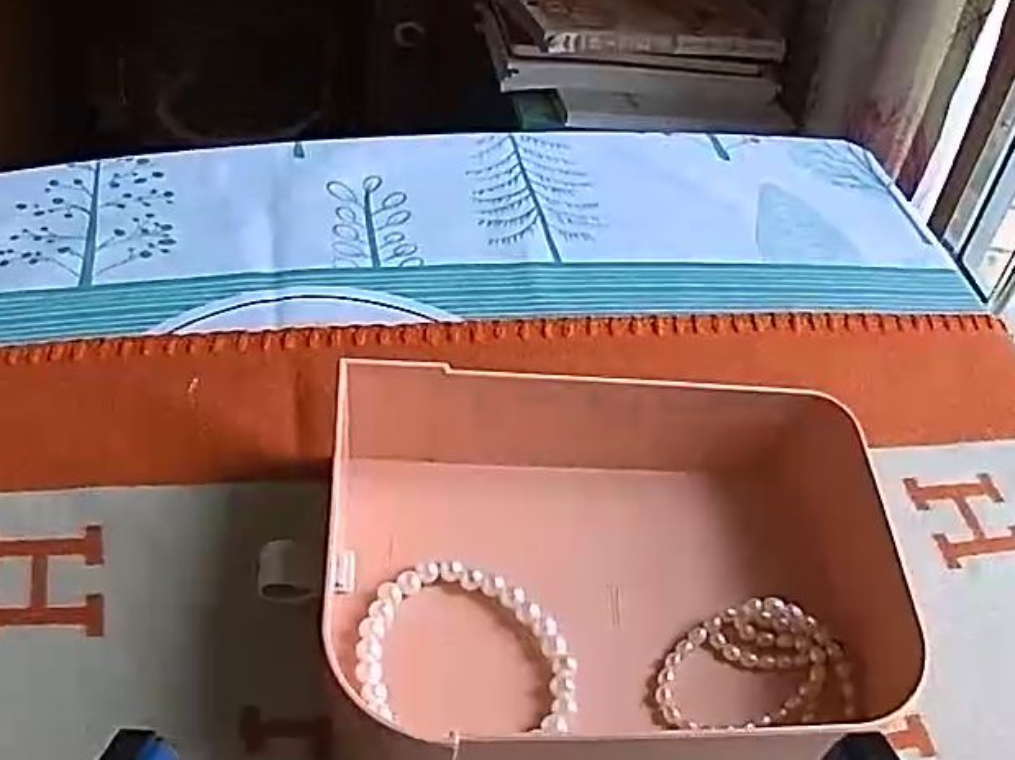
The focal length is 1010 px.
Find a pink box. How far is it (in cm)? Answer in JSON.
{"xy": [635, 503], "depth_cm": 35.7}
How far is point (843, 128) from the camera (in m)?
0.76
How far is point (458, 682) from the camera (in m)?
0.31
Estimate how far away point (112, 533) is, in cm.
32.9
